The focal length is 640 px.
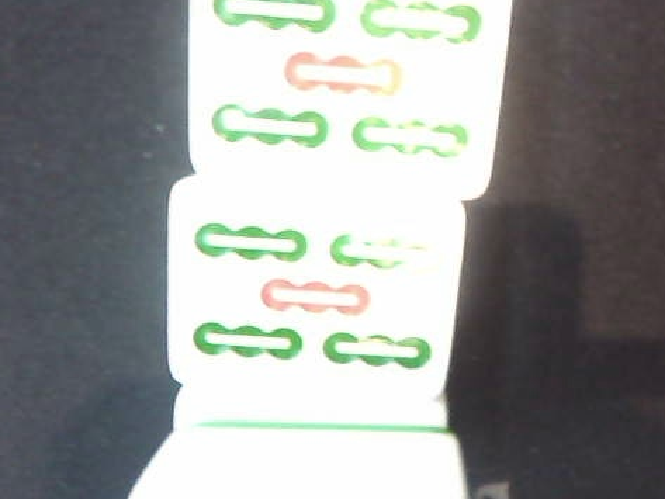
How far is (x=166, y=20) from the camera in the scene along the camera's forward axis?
0.372 ft

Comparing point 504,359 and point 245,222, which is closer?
point 245,222

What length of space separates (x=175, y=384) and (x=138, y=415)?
0.01 m

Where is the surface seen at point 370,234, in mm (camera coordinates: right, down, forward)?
(6, -2, 96)

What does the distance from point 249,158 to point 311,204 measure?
0.037ft

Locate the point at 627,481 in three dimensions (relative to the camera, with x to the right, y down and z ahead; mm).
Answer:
(60, 47, 124)

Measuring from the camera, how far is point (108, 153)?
119mm

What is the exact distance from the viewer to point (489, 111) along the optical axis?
0.301 ft

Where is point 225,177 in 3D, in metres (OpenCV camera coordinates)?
(-0.016, -0.011, 0.097)

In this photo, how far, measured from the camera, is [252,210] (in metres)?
0.10

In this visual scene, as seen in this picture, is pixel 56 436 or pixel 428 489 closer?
pixel 428 489

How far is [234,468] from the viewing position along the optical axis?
89mm

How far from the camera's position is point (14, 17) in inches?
4.55

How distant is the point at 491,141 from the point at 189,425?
6.4cm

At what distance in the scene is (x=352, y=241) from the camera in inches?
3.81

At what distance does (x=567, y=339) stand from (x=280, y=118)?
6.9 centimetres

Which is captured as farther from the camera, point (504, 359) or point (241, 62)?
point (504, 359)

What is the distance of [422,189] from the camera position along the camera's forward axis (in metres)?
0.09

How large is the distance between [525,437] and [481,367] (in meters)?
0.02

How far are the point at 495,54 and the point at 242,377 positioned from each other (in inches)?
2.45

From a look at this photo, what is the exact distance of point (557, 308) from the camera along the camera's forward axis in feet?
0.39
